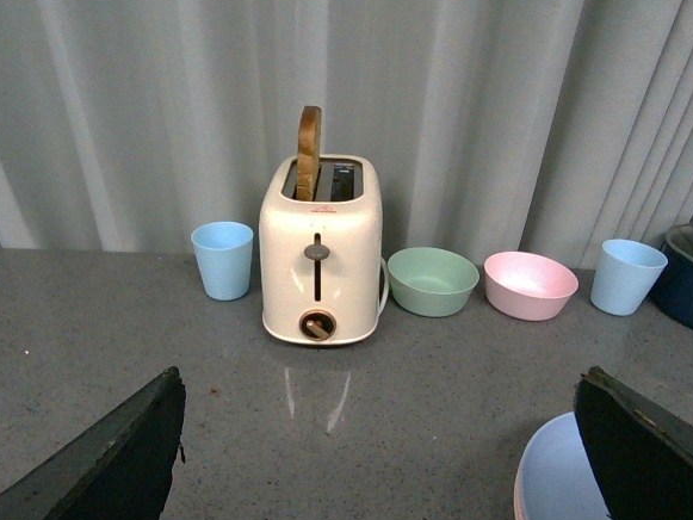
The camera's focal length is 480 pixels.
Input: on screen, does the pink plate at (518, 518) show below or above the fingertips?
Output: Below
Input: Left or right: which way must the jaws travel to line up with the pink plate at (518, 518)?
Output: Right
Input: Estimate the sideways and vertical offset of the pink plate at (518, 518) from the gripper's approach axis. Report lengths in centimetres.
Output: 12.1cm to the right / 24.2cm down
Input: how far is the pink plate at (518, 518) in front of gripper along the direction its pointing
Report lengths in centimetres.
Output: 13.0cm
